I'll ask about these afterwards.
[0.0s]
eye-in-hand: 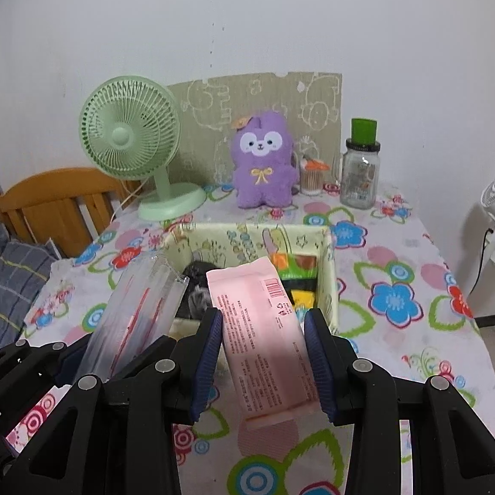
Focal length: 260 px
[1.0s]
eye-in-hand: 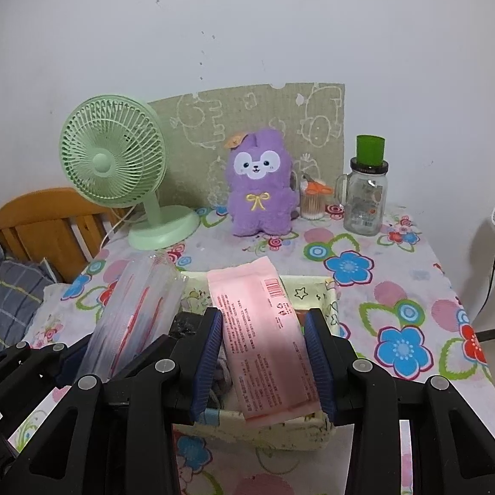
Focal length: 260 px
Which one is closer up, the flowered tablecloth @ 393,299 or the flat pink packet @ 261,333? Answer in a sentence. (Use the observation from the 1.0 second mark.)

Between the flat pink packet @ 261,333 and the flowered tablecloth @ 393,299, the nearer to the camera turns out to be the flat pink packet.

